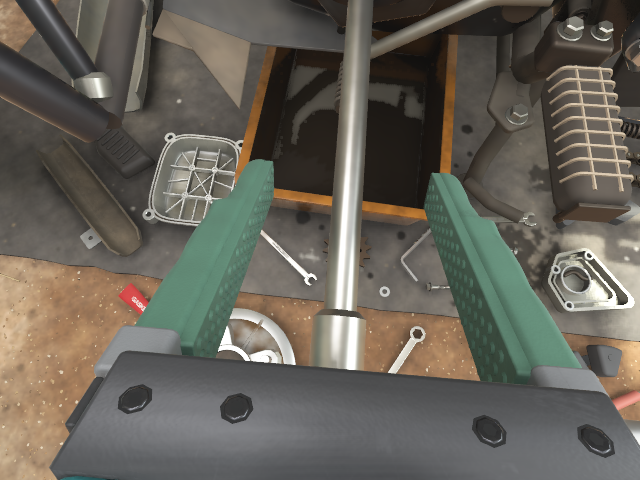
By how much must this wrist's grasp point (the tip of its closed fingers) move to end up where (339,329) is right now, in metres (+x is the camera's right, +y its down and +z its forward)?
(-0.005, 0.060, -0.013)

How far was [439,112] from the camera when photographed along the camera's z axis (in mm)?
490

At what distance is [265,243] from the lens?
0.510 metres

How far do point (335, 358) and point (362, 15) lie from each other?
17.6 cm

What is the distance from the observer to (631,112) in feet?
1.884

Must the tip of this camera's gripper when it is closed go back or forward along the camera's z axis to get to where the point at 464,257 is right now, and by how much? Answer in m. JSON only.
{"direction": "back", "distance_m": 0.053}

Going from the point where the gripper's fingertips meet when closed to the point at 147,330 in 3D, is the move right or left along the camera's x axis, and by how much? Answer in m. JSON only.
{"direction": "left", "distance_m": 0.048}

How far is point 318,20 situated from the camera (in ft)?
1.328

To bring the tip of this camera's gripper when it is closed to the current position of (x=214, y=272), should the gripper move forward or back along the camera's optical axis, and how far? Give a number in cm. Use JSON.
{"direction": "back", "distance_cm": 6.7}

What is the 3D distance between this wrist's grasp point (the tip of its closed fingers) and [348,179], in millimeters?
11

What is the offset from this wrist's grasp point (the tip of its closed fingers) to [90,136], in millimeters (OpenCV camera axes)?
(-156, -41, 74)

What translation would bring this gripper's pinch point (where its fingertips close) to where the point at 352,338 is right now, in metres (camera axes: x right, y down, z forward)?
(0.000, 0.063, -0.013)

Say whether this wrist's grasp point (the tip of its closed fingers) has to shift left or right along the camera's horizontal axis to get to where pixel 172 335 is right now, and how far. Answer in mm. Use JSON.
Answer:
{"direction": "left", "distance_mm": 43}

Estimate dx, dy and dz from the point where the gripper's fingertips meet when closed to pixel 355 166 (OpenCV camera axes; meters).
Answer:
(0.004, -0.010, 0.013)

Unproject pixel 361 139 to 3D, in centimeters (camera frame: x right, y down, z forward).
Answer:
(2.0, -4.8, 18.5)

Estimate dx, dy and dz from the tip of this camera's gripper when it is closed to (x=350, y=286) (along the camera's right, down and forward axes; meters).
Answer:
(0.000, 0.044, -0.003)

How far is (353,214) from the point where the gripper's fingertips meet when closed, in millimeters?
14

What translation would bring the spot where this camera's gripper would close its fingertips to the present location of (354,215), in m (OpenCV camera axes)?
(0.003, 0.013, 0.006)
